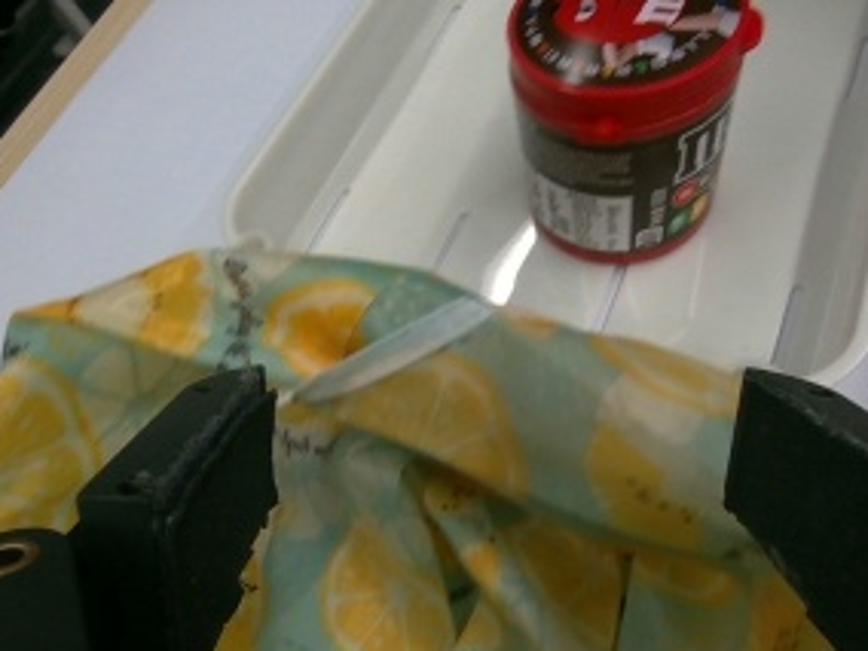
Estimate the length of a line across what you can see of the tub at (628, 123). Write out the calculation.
Physical span ≈ 5.8 cm
Edge pixels: (521, 131), (725, 131)
Span in pixels = 725 − 521 = 204 px
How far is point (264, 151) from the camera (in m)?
0.251
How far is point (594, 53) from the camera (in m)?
0.172
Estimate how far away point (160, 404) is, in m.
0.170
